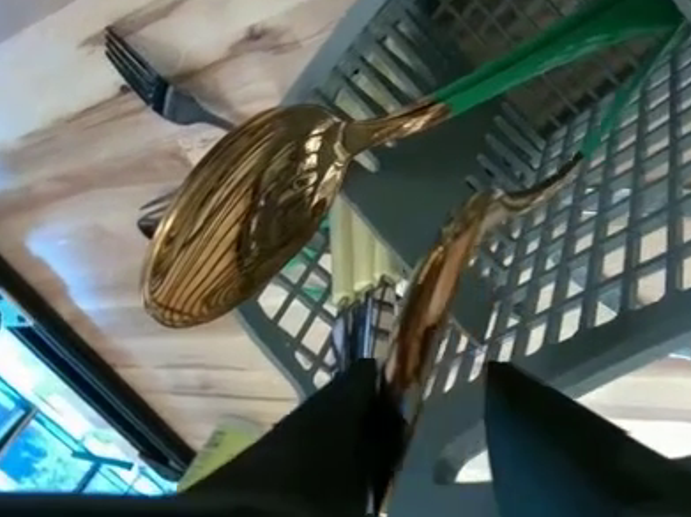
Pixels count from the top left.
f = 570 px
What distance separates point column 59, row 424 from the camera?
approximately 3203 millimetres
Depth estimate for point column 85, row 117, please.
approximately 389 millimetres
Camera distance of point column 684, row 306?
approximately 111 millimetres
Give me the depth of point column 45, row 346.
approximately 633 millimetres
